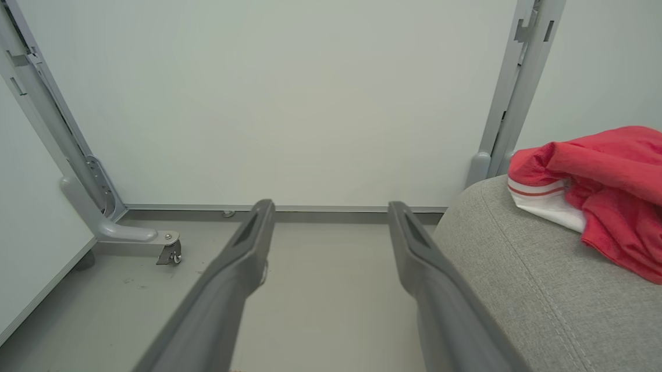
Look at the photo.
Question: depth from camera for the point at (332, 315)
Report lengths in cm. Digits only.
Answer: 58.6

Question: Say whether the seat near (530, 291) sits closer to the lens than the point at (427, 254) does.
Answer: No.

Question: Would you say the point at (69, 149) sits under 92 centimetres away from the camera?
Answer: Yes.

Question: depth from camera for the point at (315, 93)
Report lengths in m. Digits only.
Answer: 0.593

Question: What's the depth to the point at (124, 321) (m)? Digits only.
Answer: 0.585

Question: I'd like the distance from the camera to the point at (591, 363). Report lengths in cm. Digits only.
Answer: 20.0

